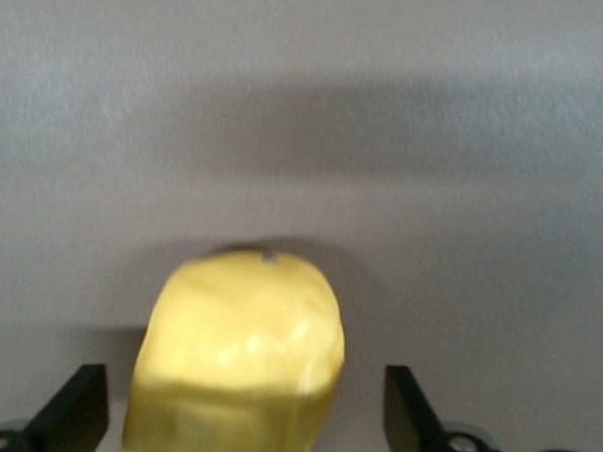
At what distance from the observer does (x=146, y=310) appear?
15.6 cm

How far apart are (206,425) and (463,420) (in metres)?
0.09

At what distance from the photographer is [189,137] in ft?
0.47

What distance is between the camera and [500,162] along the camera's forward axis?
0.15 meters

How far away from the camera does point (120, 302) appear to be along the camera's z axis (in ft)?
0.50

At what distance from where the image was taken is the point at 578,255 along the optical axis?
0.533ft

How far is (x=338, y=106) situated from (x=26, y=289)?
0.11 metres

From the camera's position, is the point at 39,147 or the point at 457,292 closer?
the point at 39,147

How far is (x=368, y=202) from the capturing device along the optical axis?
0.15 m

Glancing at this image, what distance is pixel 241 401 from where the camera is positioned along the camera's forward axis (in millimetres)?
130

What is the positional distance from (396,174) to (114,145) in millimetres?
87

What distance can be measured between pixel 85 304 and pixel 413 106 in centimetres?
12.1

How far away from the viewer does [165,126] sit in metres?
0.14

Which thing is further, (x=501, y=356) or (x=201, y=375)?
(x=501, y=356)

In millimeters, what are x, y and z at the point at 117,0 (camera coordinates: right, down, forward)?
(-53, -65, 135)

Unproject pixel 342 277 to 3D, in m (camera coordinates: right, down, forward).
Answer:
(0.013, 0.017, 0.159)

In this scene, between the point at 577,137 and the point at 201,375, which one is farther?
the point at 577,137
